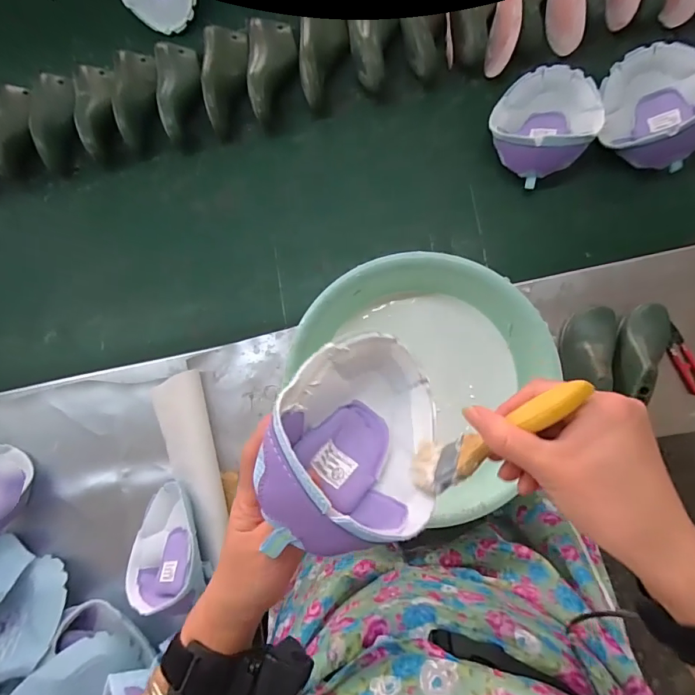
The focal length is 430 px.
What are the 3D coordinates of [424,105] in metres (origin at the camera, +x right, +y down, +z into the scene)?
(0.119, -0.376, 0.675)

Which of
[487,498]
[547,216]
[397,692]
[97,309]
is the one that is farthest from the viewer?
[97,309]

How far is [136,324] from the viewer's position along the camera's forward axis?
2.278ft

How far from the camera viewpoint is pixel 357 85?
0.680 m

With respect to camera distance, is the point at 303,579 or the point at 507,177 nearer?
the point at 303,579

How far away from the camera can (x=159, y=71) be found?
0.688m

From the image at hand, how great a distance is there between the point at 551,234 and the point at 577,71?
23.1 centimetres

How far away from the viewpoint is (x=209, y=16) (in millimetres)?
728

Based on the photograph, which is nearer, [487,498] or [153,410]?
[487,498]

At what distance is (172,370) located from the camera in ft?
2.177

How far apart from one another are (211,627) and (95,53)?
0.945 metres

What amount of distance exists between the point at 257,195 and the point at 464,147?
1.076ft

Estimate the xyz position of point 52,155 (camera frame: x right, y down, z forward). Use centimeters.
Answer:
(-48.9, -31.8, 71.9)

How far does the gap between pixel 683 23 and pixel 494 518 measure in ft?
2.413

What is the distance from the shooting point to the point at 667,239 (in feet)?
1.969

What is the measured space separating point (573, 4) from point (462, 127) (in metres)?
0.207

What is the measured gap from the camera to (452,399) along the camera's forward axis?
0.579 meters

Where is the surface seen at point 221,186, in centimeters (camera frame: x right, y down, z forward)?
(-20.3, -25.8, 69.6)

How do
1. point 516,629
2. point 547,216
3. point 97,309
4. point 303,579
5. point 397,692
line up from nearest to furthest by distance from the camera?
point 397,692, point 516,629, point 303,579, point 547,216, point 97,309

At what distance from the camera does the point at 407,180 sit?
0.666 metres

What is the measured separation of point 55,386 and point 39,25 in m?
0.664

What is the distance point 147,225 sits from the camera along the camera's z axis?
0.687 m

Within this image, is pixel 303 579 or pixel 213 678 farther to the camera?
pixel 303 579
